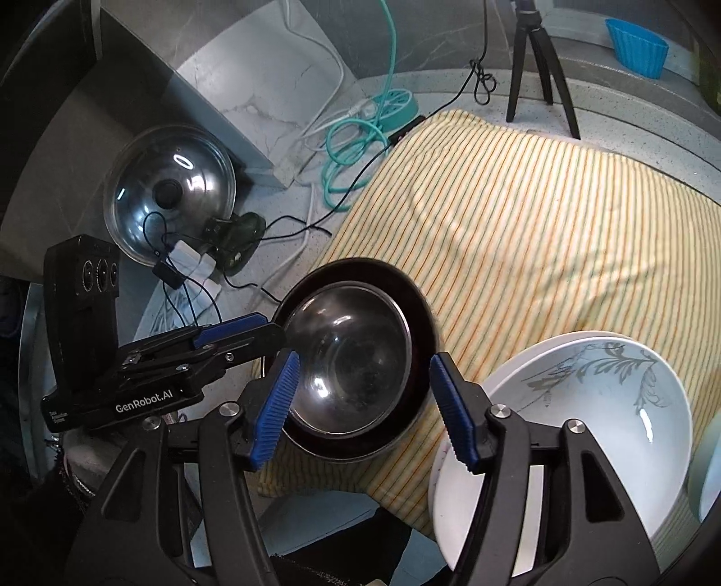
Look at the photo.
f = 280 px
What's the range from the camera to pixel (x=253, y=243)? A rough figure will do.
About 47 centimeters
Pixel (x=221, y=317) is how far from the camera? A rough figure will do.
About 44 centimeters
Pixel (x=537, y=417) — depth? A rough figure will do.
About 14 centimeters
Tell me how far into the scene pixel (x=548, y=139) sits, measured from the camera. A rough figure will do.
About 25 centimeters
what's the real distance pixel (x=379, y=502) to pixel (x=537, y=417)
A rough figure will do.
About 15 centimeters
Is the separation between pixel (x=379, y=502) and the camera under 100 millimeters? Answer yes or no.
No
